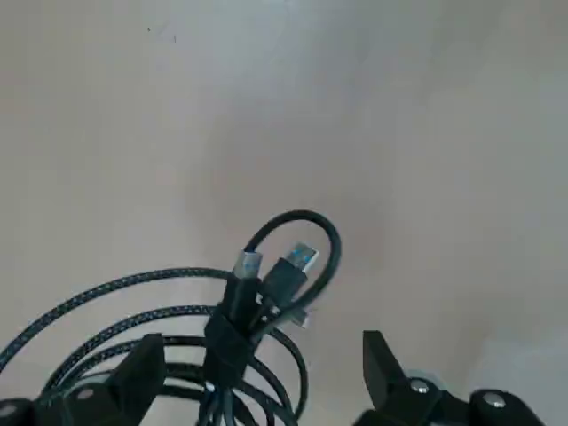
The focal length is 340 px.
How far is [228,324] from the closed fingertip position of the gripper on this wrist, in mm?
43

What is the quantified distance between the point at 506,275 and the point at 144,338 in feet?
1.365

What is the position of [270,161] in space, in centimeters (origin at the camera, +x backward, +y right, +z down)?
(-38.2, -1.7, -5.9)

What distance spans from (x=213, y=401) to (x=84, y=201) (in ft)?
0.998

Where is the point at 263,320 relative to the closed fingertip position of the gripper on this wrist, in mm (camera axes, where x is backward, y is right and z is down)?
(-40, -4, 6)

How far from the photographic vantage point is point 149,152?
15.11 inches

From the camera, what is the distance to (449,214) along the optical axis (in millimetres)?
389

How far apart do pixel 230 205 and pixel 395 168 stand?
0.190 meters

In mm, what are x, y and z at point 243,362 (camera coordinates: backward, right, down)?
(-193, -23, 83)

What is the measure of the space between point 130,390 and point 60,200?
0.367 metres

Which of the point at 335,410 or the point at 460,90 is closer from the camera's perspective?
the point at 460,90

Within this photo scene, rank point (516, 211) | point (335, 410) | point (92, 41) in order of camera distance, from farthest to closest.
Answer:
point (335, 410)
point (516, 211)
point (92, 41)

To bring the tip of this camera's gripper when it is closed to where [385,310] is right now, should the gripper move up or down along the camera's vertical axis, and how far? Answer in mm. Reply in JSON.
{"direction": "down", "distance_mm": 62}

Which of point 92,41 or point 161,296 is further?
point 161,296

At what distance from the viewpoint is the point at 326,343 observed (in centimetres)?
42.8

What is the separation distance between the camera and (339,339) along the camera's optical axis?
427 millimetres

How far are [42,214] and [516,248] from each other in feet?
1.827

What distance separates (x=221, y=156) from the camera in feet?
1.256

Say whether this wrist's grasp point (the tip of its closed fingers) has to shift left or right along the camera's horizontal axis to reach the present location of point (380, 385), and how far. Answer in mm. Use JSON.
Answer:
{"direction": "right", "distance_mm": 40}

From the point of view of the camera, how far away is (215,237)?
0.403 m

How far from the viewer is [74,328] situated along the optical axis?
0.436 m

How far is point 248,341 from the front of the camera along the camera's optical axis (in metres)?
0.195

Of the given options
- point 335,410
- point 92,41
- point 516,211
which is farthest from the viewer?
point 335,410

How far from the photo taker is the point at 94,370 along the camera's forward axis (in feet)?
1.459

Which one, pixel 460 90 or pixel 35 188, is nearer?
pixel 460 90

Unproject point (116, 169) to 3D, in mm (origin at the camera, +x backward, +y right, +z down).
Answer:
(-389, -192, -52)

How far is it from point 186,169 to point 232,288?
228 mm
